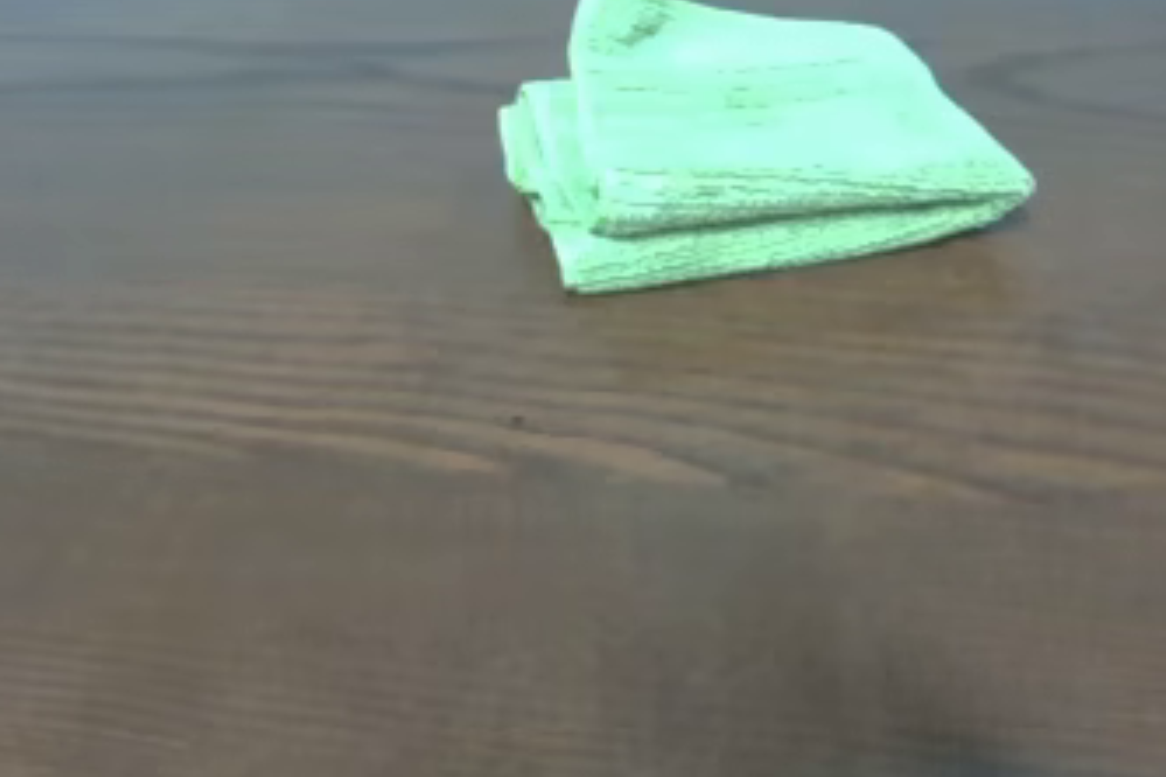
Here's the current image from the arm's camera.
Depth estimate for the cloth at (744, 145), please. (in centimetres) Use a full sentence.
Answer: In camera coordinates, the cloth at (744, 145) has a depth of 37.3 cm.
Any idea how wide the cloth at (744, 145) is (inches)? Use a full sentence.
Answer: Measured across, the cloth at (744, 145) comes to 6.0 in.
